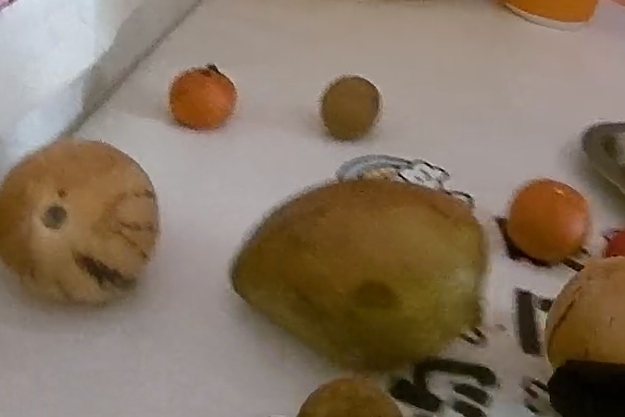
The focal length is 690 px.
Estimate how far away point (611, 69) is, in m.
0.429
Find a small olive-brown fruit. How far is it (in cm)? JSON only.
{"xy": [350, 107], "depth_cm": 29.1}
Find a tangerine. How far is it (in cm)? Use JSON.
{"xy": [204, 98], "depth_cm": 28.2}
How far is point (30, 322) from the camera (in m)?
0.192
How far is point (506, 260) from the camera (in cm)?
24.9
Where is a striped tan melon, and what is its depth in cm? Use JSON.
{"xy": [74, 221], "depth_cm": 17.9}
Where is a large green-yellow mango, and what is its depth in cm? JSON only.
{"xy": [364, 272], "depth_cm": 17.0}
